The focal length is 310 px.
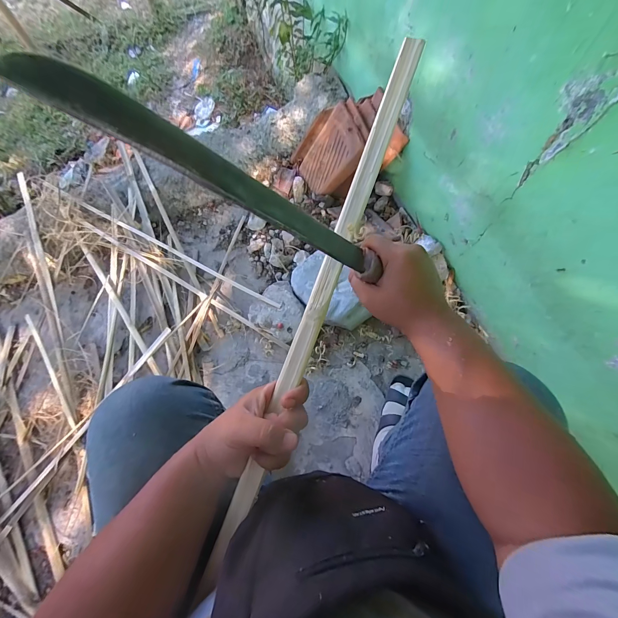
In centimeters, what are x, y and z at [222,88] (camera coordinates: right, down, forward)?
(-48.2, -122.8, 174.5)

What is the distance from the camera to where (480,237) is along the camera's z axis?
2.291ft

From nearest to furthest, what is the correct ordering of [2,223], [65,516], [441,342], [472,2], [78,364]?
[441,342], [472,2], [65,516], [78,364], [2,223]

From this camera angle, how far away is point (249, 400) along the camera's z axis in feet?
1.067

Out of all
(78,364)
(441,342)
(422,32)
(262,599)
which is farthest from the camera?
(78,364)

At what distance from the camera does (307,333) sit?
0.329 meters

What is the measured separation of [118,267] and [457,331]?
975 millimetres

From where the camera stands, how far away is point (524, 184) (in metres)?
0.549

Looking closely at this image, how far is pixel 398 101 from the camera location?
13.08 inches

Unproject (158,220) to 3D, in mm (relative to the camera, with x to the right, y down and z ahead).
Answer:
(-491, -288, 1024)

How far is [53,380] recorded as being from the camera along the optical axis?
2.724ft

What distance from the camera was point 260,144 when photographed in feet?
3.505

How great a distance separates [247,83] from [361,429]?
6.542 feet

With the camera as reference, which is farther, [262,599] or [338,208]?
[338,208]

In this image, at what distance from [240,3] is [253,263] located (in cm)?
207.3

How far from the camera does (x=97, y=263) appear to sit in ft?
3.132

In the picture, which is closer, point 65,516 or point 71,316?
point 65,516

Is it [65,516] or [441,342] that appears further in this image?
[65,516]

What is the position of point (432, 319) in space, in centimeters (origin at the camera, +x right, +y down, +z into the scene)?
(12.6, 1.1, 32.0)

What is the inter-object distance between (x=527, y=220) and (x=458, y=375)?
43.5cm

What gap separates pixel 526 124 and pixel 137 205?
102.4 cm

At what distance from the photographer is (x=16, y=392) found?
846 millimetres

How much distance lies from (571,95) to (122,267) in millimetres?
1075
